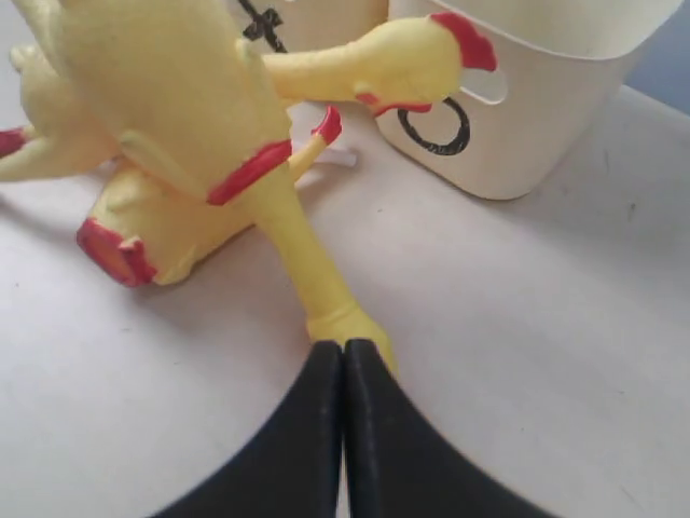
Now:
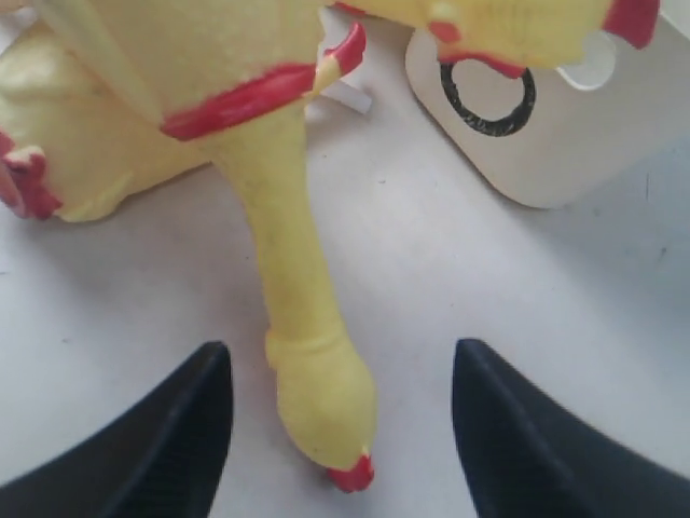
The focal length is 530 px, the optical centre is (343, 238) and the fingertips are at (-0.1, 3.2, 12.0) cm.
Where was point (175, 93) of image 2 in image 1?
[210, 177]
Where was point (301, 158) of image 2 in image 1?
[296, 197]
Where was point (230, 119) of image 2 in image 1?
[244, 184]
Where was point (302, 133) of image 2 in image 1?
[291, 182]
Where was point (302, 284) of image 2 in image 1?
[318, 276]
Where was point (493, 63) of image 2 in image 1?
[406, 106]
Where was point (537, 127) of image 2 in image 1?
[480, 139]
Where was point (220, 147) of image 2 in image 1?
[243, 202]
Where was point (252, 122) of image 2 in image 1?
[257, 182]
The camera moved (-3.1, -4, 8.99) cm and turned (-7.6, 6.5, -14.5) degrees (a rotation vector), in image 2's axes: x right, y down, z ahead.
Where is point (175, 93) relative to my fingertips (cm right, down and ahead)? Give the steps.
Same point in image 1: (210, 177)
Lens distortion: small
Without the rotation = (210, 177) rotated by (7.6, -6.5, 14.5) degrees = (170, 60)
Parallax in y = 60 - 93 = -33 px
Pixels from centre = 60 - 238 = -178 px
Depth = (focal length · move down - pixels from centre · move ahead) / parallax = (530 · (-4) - (-178) · 8.99) / (-33) = (-2120 - (-1600.22)) / (-33) = -519.78 / (-33) = 15.8 cm
Right of the camera = (x - centre x) · depth / focal length = (175 - 343) · 15.8 / 530 = -5.0 cm
Down from the camera = (y - centre y) · depth / focal length = (93 - 238) · 15.8 / 530 = -4.3 cm
From the fingertips = (right, down, depth) - fingertips = (-5.0, -4.3, 15.8) - (-0.1, 3.2, 12.0) = (-4.9, -7.5, 3.8) cm
Between the fingers? no
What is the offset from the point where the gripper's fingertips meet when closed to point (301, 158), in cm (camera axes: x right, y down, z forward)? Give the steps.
Same point in image 1: (296, 197)
Lens distortion: small
Without the rotation = (296, 197) rotated by (7.6, -6.5, 14.5) degrees = (255, 106)
Parallax in y = 106 - 158 = -52 px
Pixels from centre = 106 - 238 = -132 px
Depth = (focal length · move down - pixels from centre · move ahead) / parallax = (530 · (-4) - (-132) · 8.99) / (-52) = (-2120 - (-1186.68)) / (-52) = -933.32 / (-52) = 17.9 cm
Right of the camera = (x - centre x) · depth / focal length = (301 - 343) · 17.9 / 530 = -1.4 cm
Down from the camera = (y - centre y) · depth / focal length = (158 - 238) · 17.9 / 530 = -2.7 cm
From the fingertips = (right, down, depth) - fingertips = (-1.4, -2.7, 17.9) - (-0.1, 3.2, 12.0) = (-1.3, -5.9, 5.9) cm
Between the fingers? no
